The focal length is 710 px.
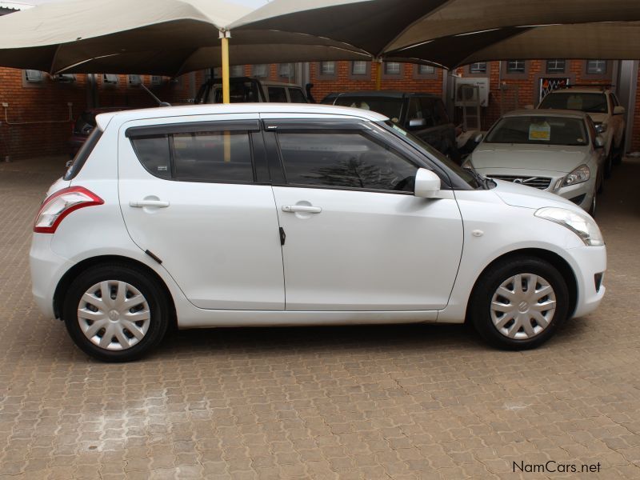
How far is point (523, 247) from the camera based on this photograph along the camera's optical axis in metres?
4.89

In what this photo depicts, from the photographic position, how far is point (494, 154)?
1005 cm

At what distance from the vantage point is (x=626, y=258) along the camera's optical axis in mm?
8266

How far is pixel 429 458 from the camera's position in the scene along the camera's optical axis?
144 inches

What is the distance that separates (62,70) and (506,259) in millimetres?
14835

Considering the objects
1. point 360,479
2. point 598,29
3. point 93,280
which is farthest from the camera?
point 598,29

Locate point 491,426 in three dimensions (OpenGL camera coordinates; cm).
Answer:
(96, -104, -398)

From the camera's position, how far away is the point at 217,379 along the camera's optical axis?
15.3 ft

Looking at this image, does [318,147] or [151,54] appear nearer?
[318,147]

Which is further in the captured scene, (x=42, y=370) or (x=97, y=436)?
(x=42, y=370)

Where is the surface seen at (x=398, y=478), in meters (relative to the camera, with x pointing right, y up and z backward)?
(0.38, -1.16, -3.46)

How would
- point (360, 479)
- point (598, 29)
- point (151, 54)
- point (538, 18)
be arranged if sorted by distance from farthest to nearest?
point (151, 54), point (598, 29), point (538, 18), point (360, 479)

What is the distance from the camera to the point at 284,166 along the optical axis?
489 centimetres

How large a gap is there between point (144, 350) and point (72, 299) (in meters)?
0.59

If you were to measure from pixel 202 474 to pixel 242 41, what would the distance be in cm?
1047

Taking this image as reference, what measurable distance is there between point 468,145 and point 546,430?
8.90 metres

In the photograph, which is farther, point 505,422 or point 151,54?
point 151,54

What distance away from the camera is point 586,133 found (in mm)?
10859

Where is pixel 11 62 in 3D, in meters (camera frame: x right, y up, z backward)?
(-6.91, 3.97, -15.95)

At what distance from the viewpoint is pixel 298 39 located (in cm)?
1310

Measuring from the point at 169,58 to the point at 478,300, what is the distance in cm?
1542

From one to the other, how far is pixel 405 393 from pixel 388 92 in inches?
374

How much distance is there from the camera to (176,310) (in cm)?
486
